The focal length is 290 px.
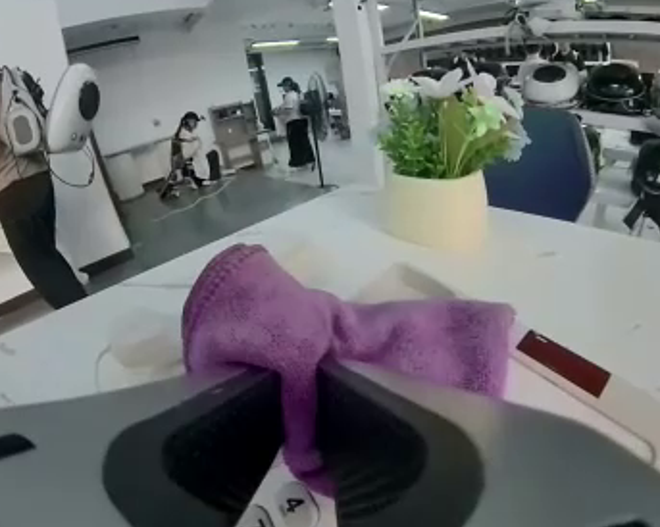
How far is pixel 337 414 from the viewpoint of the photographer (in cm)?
9.2

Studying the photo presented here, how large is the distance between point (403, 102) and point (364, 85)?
1.818 metres

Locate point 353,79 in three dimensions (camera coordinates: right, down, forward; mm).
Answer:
(184, -1283, 1794)

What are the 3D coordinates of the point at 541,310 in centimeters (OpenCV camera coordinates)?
(17.3, 4.3, 21.6)

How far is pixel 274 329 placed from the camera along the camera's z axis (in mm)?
93

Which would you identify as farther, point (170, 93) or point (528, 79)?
point (170, 93)

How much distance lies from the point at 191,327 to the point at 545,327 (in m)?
0.238

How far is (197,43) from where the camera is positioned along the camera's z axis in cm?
365.7

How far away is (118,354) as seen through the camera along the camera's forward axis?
0.596 ft

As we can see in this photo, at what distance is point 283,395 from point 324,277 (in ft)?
0.703

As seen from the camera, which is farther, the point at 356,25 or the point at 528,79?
the point at 356,25

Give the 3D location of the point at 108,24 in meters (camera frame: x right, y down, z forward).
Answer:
(-2.770, -2.924, 2.266)

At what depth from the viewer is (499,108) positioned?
225mm

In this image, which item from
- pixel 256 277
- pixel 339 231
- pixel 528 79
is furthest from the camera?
pixel 528 79

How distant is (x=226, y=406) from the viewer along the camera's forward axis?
79 millimetres

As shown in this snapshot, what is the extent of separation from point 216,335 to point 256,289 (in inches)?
0.82

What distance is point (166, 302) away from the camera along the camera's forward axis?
0.300 m

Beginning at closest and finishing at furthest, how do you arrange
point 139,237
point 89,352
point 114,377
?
point 114,377 < point 89,352 < point 139,237

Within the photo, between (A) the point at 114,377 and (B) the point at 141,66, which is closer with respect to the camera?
(A) the point at 114,377

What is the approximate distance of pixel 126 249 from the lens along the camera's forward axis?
6.803 ft

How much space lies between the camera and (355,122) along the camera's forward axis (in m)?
1.993

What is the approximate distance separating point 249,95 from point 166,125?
161.9 cm

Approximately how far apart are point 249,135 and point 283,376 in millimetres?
5458
